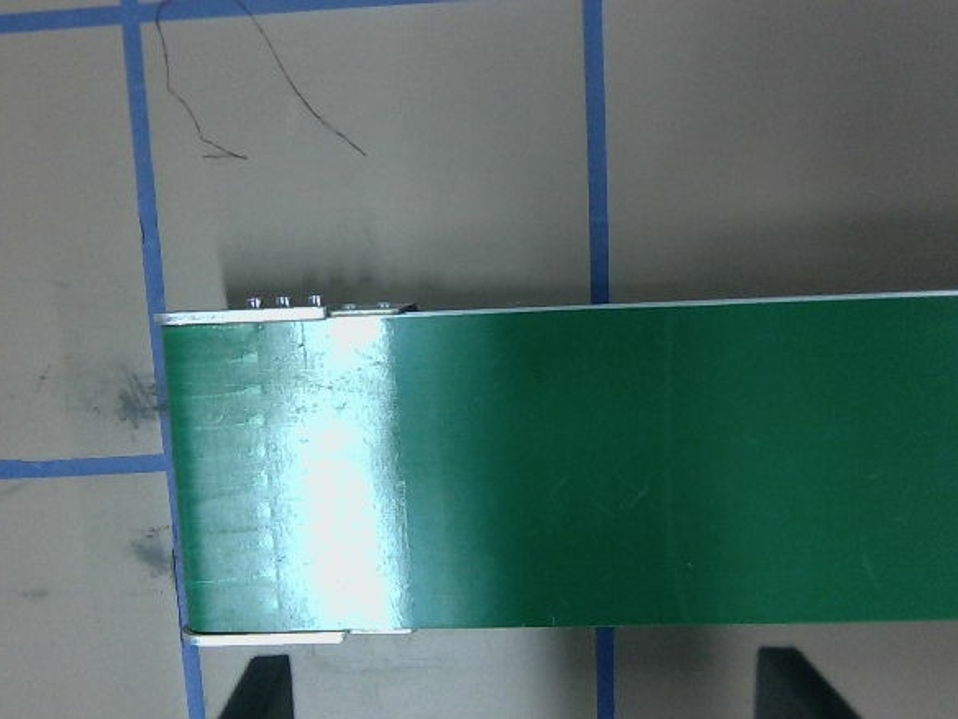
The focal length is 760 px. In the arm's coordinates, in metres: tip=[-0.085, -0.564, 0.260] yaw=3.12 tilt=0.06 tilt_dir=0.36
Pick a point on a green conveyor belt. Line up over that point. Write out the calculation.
Green conveyor belt: pixel (711, 463)
Where the gripper would land: (509, 466)
Offset right in the image ≈ 0.093 m
Offset up in the image ≈ 0.001 m
Image right, in the arm's axes = (cos(yaw), sin(yaw)) = (cos(3.12), sin(3.12)) = (-1.000, 0.022)
Image up, in the arm's axes = (-sin(yaw), cos(yaw)) = (-0.022, -1.000)
Move = offset right * image right + offset up * image up = 0.093 * (-1.000, 0.022) + 0.001 * (-0.022, -1.000) = (-0.093, 0.001) m
Goal = tip + move = (-0.085, -0.564) + (-0.093, 0.001) = (-0.178, -0.563) m
Distance to move = sqrt((-0.093)^2 + 0.001^2) = 0.093 m
Lined up before the move (within 0.02 m)? 0.093 >= 0.02, so no
